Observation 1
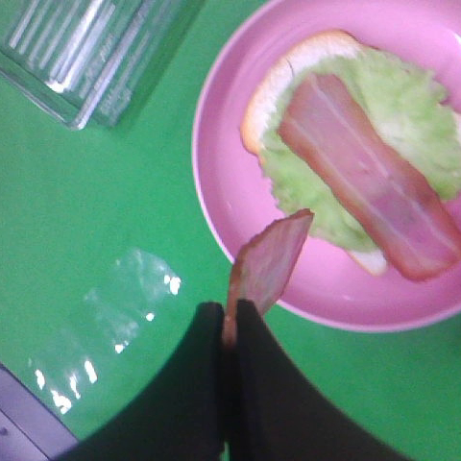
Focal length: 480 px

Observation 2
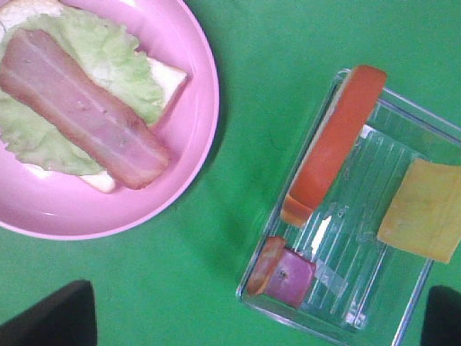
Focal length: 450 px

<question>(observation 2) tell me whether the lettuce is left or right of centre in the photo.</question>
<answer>left</answer>
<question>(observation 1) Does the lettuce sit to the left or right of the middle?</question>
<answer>right</answer>
